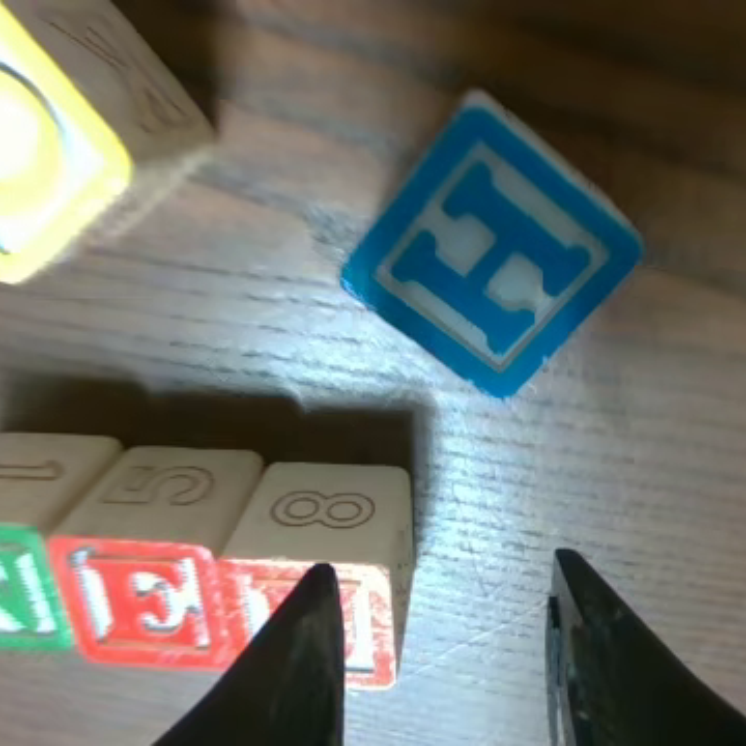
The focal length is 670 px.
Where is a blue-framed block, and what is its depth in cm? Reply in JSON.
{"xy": [492, 224], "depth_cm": 8.7}
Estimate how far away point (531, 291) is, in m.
0.090
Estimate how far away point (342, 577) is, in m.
0.113
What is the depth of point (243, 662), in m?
0.068
